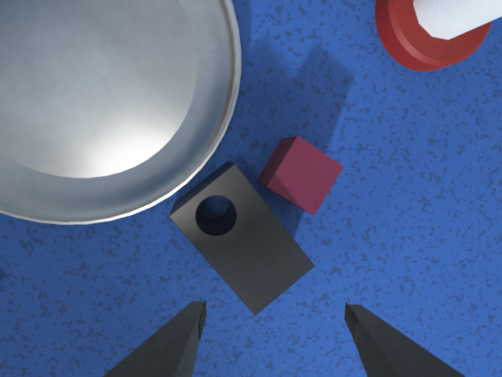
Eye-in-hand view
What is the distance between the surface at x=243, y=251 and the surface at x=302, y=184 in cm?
6 centimeters

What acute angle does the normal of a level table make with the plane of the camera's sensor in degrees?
78°

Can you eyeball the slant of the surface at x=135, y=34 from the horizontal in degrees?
0°

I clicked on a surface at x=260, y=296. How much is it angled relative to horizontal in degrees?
0°

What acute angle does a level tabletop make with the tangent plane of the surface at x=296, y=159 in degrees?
0°

